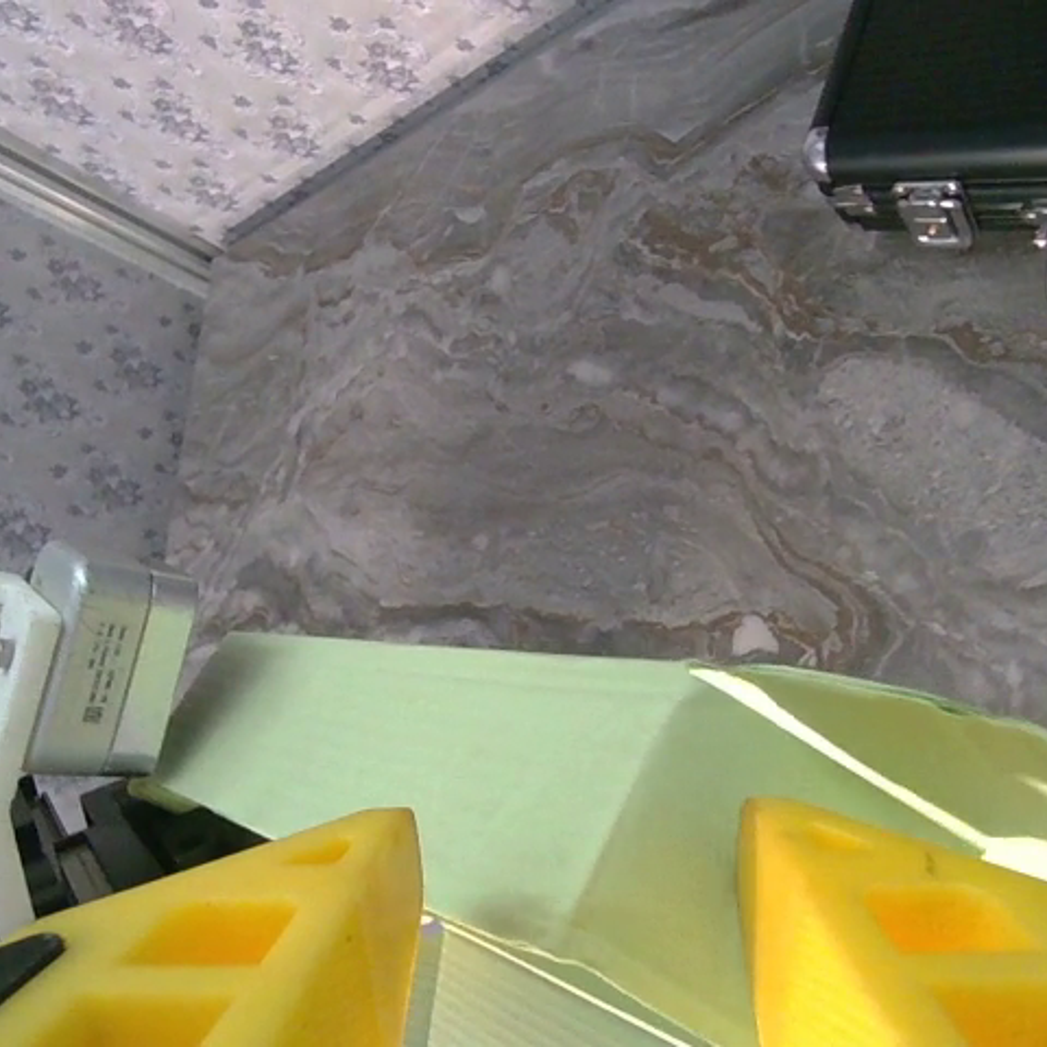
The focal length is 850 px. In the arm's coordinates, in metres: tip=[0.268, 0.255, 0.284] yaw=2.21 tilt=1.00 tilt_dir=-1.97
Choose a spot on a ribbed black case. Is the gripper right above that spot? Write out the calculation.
Ribbed black case: pixel (1019, 99)
Going straight down, the gripper lands at: (591, 846)
Gap right in the picture ≈ 0.049 m
Gap up in the picture ≈ 0.242 m
Picture right, in the arm's axes = (cos(yaw), sin(yaw)) = (cos(2.21), sin(2.21)) = (-0.597, 0.803)
Picture up, in the arm's axes = (-sin(yaw), cos(yaw)) = (-0.803, -0.597)
Move = gap right × picture right + gap up × picture up = 0.049 × (-0.597, 0.803) + 0.242 × (-0.803, -0.597) = (-0.224, -0.105) m
New position = tip + move = (0.268, 0.255) + (-0.224, -0.105) = (0.044, 0.150) m
Length of the move = √((-0.224)² + (-0.105)²) = 0.247 m
Lined up (within 0.02 m)? 0.247 ≥ 0.02, so no
